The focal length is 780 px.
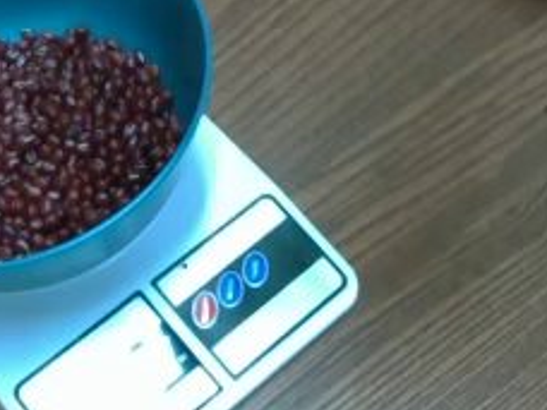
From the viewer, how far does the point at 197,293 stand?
0.333 metres

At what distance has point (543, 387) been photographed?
341 mm

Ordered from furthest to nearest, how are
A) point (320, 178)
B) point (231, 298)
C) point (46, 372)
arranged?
1. point (320, 178)
2. point (231, 298)
3. point (46, 372)

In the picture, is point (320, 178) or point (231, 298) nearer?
point (231, 298)

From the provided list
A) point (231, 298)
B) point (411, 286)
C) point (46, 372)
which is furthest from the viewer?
point (411, 286)

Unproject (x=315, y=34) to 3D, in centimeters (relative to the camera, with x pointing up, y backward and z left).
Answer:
(9.0, -42.7, -2.1)

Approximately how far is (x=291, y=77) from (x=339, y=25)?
4.4 centimetres

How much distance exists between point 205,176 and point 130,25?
0.244 ft

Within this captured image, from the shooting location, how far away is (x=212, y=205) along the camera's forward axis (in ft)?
1.149

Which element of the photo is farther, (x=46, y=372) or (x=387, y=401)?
(x=387, y=401)

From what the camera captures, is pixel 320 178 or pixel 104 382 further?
pixel 320 178

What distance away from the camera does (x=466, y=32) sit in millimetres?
431

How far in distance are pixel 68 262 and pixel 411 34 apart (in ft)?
0.792

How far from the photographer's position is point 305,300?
0.338 meters

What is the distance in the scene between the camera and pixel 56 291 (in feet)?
1.073

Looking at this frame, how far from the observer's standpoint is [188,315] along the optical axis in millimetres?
329

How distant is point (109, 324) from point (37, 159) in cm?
7.5

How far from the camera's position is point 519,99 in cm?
41.2

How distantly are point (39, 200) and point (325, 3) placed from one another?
208mm

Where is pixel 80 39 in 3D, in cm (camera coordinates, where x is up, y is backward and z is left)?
(7.5, -35.7, 8.8)

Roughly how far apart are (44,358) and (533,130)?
0.262 metres

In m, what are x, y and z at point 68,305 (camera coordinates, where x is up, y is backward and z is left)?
(-0.043, -0.325, 0.088)

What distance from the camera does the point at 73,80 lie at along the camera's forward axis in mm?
340
